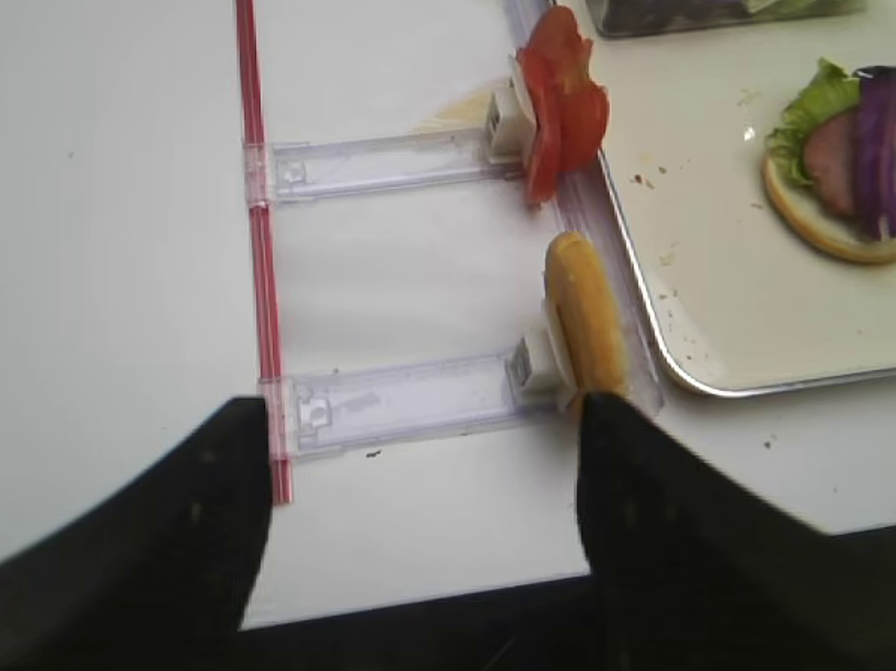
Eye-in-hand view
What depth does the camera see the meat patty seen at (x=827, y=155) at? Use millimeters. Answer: 383 millimetres
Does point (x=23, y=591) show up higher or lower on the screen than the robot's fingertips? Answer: Lower
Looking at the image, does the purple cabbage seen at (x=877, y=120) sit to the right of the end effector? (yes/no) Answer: Yes
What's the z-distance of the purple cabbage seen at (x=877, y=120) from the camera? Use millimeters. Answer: 373 millimetres
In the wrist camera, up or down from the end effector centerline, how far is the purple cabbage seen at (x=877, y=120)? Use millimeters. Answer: Up by 8 millimetres
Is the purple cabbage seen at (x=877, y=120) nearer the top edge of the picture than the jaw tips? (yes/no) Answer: Yes
